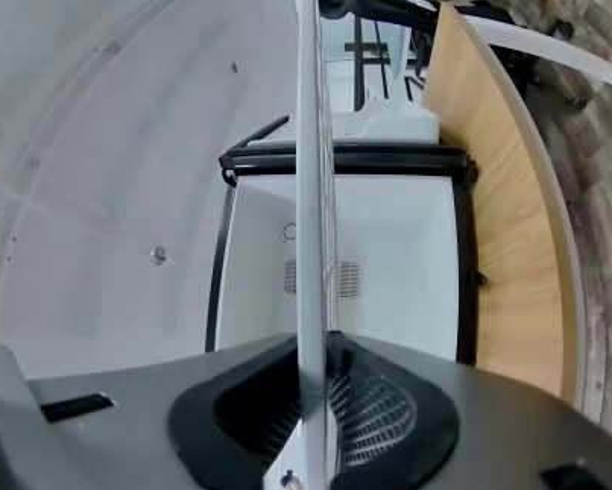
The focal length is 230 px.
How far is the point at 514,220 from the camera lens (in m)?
0.235

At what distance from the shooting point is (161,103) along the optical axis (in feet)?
8.087

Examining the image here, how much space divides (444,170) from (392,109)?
0.472ft

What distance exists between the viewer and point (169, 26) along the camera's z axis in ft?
7.069

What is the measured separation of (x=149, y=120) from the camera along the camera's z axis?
2.363 m

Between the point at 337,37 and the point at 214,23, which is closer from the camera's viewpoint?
the point at 214,23

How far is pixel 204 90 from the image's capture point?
3.066 metres

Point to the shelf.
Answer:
[315,181]

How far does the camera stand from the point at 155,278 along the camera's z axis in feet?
8.933

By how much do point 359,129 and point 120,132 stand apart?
2957 millimetres

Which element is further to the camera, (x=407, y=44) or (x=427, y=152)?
(x=407, y=44)

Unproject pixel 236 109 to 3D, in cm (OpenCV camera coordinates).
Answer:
(-134.4, -248.9, 379.8)

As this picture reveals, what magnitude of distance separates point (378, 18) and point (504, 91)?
0.637 meters

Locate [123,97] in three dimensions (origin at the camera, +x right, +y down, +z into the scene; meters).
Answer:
(-2.134, -1.614, 1.962)

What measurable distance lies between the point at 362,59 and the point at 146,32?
9.115ft

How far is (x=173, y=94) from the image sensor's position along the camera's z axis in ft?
8.533

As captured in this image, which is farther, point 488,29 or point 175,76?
point 175,76

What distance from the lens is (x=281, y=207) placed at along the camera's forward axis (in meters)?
0.553
